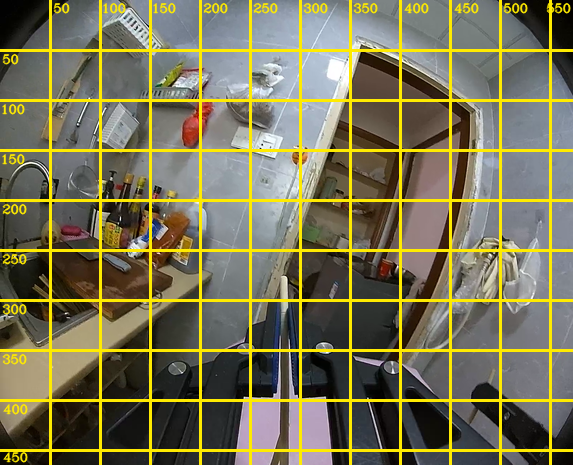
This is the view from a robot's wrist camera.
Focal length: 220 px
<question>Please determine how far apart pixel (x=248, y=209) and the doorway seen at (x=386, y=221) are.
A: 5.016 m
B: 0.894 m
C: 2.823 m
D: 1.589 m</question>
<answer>D: 1.589 m</answer>
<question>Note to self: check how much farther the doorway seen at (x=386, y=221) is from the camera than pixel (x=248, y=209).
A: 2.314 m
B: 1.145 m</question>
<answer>B: 1.145 m</answer>
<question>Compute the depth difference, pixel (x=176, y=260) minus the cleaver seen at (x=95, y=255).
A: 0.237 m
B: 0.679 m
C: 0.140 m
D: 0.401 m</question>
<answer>A: 0.237 m</answer>
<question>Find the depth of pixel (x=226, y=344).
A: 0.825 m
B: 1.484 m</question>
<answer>A: 0.825 m</answer>
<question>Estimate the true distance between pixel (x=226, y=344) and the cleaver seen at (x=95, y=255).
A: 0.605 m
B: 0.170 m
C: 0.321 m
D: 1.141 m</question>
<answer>A: 0.605 m</answer>
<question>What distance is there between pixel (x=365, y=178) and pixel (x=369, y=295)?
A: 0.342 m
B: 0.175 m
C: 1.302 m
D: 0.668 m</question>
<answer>C: 1.302 m</answer>
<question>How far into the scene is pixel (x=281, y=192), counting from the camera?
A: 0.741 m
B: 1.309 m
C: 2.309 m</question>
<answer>A: 0.741 m</answer>
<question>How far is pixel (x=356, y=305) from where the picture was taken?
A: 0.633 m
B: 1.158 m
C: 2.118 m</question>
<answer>B: 1.158 m</answer>
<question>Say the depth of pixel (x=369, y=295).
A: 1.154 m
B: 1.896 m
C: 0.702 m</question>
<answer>A: 1.154 m</answer>
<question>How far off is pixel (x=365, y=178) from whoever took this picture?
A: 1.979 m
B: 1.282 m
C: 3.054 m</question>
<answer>A: 1.979 m</answer>
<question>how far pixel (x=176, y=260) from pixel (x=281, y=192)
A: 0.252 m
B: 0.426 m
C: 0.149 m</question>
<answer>B: 0.426 m</answer>
